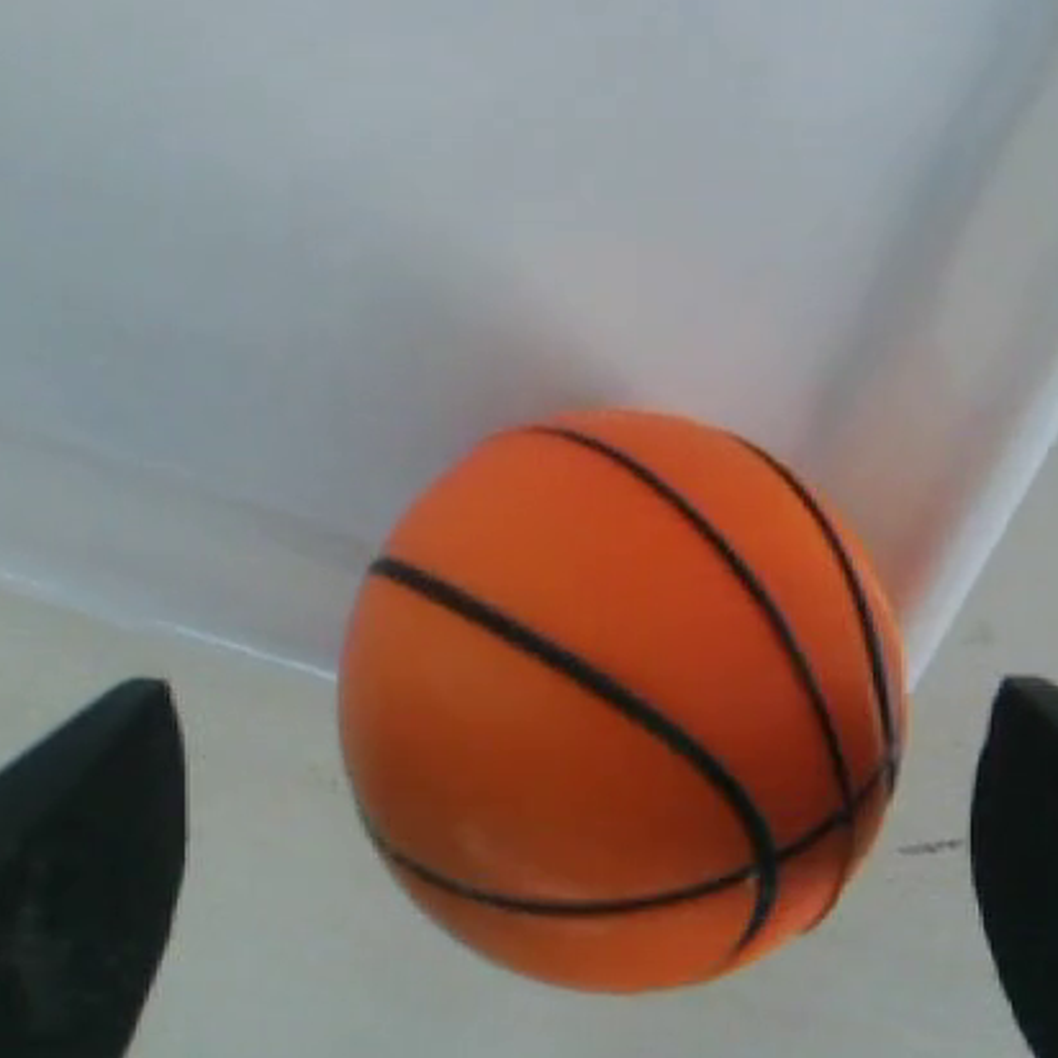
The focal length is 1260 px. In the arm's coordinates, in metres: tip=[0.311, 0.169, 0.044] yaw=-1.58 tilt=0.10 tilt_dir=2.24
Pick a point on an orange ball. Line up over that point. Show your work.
Orange ball: at (620, 694)
Going straight down, the gripper lands at: (586, 770)
Error right in the picture ≈ 0.003 m
Error up in the picture ≈ 0.012 m
Picture right, in the arm's axes = (cos(yaw), sin(yaw)) = (cos(-1.58), sin(-1.58)) = (-0.009, -1.000)
Picture up, in the arm's axes = (-sin(yaw), cos(yaw)) = (1.000, -0.009)
Move = error right × picture right + error up × picture up = 0.003 × (-0.009, -1.000) + 0.012 × (1.000, -0.009) = (0.012, -0.003) m
Goal = tip + move = (0.311, 0.169) + (0.012, -0.003) = (0.323, 0.166) m
Length of the move = √(0.012² + (-0.003)²) = 0.012 m
Lined up before the move (within 0.02 m)? 0.012 < 0.02, so yes
